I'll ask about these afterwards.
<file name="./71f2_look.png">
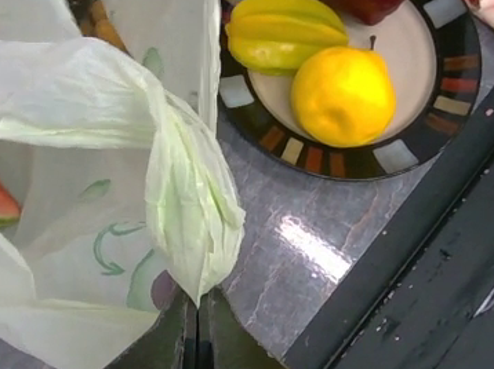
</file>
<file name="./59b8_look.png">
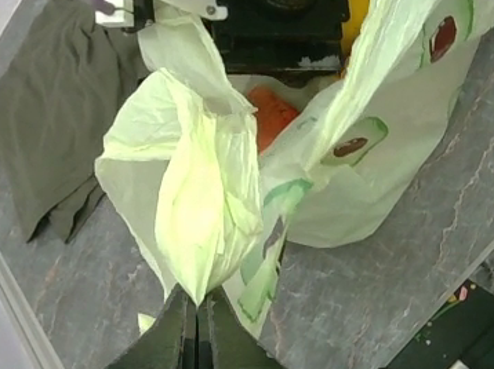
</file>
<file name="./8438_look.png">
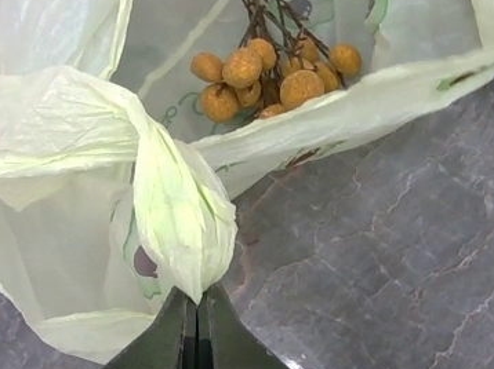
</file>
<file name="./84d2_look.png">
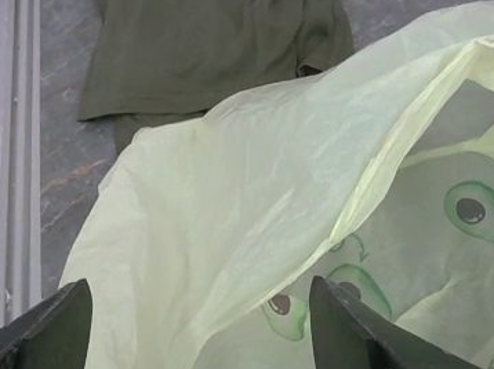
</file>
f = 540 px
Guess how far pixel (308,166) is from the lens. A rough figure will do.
253 mm.
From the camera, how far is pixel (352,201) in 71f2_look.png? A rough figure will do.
443 mm.
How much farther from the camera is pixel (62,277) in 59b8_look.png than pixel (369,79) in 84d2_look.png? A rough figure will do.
302 mm.
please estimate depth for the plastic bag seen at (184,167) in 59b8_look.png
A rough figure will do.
136 mm.
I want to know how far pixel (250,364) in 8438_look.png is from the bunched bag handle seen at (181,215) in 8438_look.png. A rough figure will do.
50 mm.
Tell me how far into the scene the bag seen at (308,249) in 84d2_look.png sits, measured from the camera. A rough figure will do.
238 mm.
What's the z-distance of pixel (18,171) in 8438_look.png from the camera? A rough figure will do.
156 mm.
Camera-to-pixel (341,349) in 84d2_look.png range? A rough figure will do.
117 mm.
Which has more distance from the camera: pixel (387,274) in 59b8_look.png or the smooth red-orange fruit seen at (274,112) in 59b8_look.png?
The smooth red-orange fruit seen at (274,112) in 59b8_look.png.
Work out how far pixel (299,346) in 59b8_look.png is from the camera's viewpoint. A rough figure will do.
408 mm.
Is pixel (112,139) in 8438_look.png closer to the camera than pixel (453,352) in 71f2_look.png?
Yes.
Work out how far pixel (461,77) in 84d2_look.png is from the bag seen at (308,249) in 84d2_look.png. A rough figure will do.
114 mm.
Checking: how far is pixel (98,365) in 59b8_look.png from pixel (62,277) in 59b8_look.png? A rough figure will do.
112 mm.
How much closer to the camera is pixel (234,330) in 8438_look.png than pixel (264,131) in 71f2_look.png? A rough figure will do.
320 mm.
